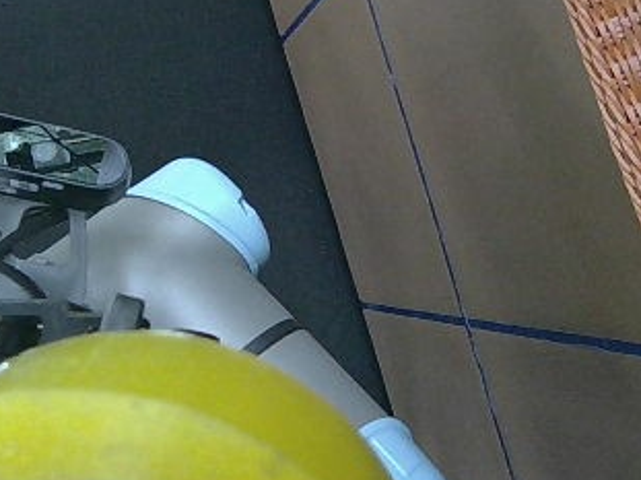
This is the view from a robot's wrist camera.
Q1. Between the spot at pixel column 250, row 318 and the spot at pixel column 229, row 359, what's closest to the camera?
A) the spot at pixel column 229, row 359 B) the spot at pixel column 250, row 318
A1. A

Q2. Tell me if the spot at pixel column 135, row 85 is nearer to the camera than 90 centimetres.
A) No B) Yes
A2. A

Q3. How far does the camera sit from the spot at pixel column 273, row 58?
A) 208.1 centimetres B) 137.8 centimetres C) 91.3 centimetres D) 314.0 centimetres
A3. B

